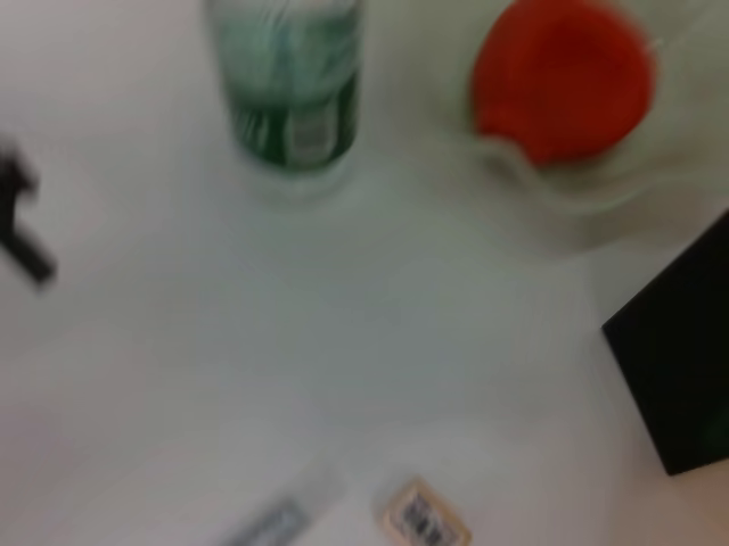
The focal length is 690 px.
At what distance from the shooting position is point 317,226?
334mm

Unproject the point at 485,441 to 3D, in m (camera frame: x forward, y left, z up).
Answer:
(0.290, -0.048, -0.070)

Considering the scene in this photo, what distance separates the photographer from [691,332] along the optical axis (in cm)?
25.5

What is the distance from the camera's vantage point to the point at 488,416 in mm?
295

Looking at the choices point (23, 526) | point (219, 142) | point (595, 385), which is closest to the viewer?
point (23, 526)

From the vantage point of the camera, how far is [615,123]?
0.326 m

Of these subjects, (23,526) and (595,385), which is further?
(595,385)

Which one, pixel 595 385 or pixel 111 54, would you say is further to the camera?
pixel 111 54

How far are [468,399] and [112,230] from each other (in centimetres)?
18.1

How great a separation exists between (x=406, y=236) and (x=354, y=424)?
97 millimetres

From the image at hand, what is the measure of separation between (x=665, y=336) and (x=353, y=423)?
12.9 cm

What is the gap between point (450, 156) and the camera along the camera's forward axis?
1.184 ft

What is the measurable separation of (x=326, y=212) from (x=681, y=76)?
211 millimetres

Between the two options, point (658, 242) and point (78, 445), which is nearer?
point (78, 445)

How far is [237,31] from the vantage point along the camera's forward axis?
9.58 inches

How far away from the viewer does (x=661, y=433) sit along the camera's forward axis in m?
0.292

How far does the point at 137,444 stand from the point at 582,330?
0.199 meters

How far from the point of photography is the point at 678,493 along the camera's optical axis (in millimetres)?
288

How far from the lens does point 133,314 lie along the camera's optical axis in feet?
0.998

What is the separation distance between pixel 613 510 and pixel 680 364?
66mm

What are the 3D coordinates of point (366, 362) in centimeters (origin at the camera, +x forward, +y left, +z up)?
(30.2, 0.3, -3.9)

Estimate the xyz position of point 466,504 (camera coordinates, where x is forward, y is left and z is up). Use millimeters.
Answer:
(278, -38, -92)

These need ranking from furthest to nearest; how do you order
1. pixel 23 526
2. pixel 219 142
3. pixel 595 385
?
pixel 219 142 > pixel 595 385 > pixel 23 526
